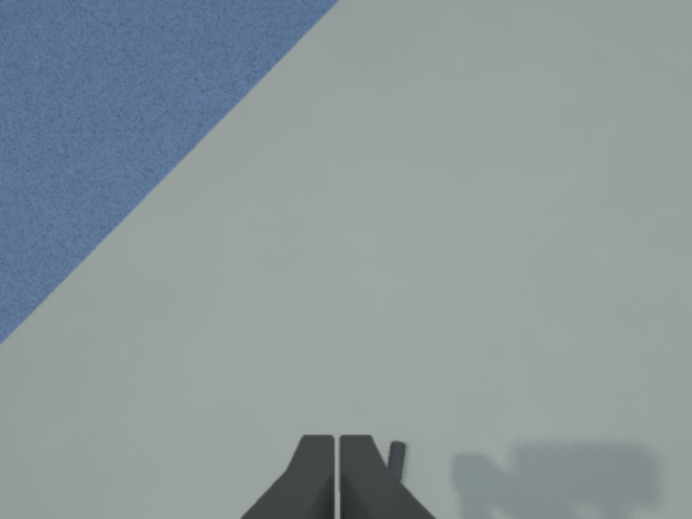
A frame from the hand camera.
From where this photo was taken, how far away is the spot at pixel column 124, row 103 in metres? 1.449 m
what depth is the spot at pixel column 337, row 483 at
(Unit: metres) 0.317 m
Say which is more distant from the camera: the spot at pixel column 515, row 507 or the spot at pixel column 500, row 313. the spot at pixel column 500, row 313
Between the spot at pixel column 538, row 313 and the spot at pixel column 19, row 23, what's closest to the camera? the spot at pixel column 538, row 313
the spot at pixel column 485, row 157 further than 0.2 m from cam yes
